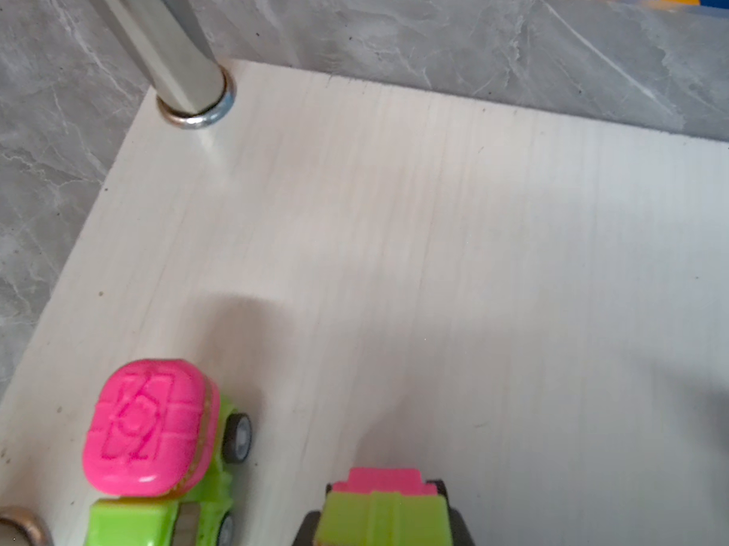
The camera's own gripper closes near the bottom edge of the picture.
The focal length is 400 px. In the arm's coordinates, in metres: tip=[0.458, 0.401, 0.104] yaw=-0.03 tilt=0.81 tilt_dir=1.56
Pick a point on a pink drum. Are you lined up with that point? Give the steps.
Pink drum: at (160, 470)
Spot straight below the gripper: (385, 534)
Error right in the image ≈ -0.049 m
Error up in the image ≈ 0.013 m
Image right, in the arm's axes = (cos(yaw), sin(yaw)) = (cos(-0.03), sin(-0.03)) = (1.000, -0.030)
Image up, in the arm's axes = (-sin(yaw), cos(yaw)) = (0.030, 1.000)
Move = error right · image right + error up · image up = -0.049 · (1.000, -0.030) + 0.013 · (0.030, 1.000) = (-0.049, 0.014) m
Target = tip + move = (0.458, 0.401) + (-0.049, 0.014) = (0.409, 0.415) m
Distance to move = √((-0.049)² + 0.014²) = 0.051 m
Lined up (within 0.02 m)? 0.051 ≥ 0.02, so no
